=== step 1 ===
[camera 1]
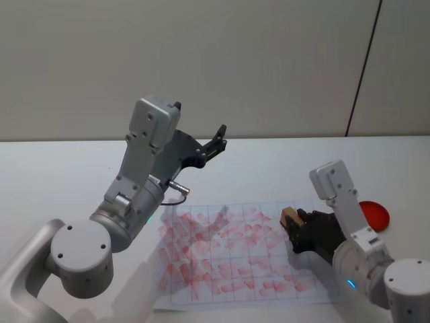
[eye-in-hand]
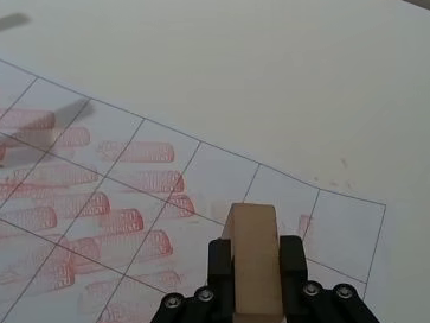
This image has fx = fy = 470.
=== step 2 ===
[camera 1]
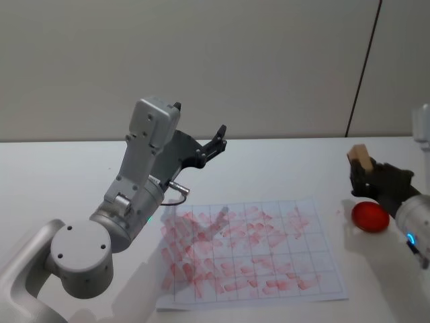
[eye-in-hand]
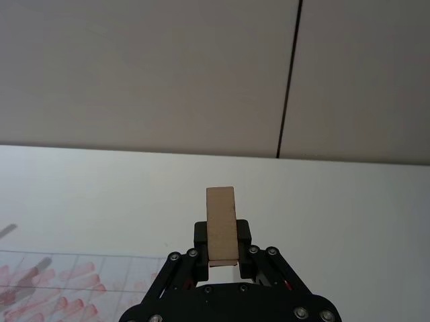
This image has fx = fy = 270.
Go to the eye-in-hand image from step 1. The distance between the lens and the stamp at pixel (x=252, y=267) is 16 cm.
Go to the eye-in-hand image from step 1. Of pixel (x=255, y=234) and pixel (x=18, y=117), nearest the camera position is pixel (x=255, y=234).
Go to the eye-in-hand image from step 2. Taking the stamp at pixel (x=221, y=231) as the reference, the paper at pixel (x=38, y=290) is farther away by 13 cm.
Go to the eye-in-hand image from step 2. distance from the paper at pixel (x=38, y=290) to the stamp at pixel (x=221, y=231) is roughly 26 cm
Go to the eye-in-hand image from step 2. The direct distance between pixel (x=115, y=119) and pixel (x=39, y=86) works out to 12 cm.
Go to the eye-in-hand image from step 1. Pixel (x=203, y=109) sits 26 cm from the camera.
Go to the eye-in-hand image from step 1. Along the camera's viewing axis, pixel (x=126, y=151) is 24 cm out.
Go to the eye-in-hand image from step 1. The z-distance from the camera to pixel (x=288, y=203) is 23 cm.
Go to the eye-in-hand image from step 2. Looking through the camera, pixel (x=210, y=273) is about 30 cm away.
